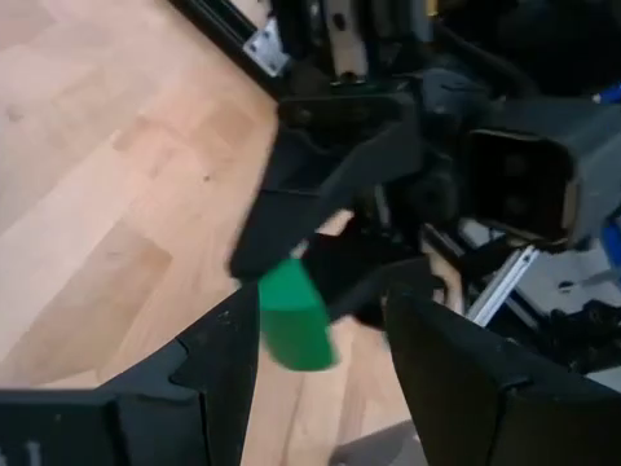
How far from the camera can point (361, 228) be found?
198 millimetres

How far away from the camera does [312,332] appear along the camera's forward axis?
14.0cm

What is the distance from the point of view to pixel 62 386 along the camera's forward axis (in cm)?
22.2

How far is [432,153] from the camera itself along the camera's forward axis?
0.179 m

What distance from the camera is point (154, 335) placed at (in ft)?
0.894

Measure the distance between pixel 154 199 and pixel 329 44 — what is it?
21.3 cm

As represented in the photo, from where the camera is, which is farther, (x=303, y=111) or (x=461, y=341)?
(x=303, y=111)

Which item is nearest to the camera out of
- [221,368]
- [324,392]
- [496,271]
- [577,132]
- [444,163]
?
[221,368]

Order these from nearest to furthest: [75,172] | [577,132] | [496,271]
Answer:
[577,132]
[75,172]
[496,271]

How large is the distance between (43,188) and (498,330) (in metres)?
0.673

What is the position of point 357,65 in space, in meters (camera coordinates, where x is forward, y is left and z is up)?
(0.164, -0.018, 0.065)

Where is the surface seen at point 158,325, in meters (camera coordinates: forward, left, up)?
(0.278, 0.104, -0.063)

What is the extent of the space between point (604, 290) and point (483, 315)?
401.7 centimetres

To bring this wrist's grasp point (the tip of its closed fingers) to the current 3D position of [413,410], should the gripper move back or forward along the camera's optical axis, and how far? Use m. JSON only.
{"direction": "back", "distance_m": 0.018}

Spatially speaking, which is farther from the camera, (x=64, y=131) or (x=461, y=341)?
(x=64, y=131)

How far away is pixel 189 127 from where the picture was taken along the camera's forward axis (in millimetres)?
394

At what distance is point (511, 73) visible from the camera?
0.662ft

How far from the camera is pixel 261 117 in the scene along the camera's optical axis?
0.487 metres

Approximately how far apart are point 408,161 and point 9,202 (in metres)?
0.240

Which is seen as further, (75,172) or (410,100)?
(75,172)

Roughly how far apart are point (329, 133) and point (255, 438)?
0.223 m

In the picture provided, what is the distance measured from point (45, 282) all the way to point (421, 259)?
21.5cm

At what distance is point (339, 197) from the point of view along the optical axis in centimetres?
14.7

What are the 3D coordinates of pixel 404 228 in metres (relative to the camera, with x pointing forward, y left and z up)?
(0.195, -0.042, 0.002)

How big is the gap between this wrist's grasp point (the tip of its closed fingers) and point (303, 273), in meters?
0.028

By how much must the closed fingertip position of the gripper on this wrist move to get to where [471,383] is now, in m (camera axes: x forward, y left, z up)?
(-0.042, -0.023, -0.004)

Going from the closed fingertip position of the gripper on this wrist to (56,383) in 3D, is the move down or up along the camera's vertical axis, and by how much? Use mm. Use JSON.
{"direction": "down", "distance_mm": 63}
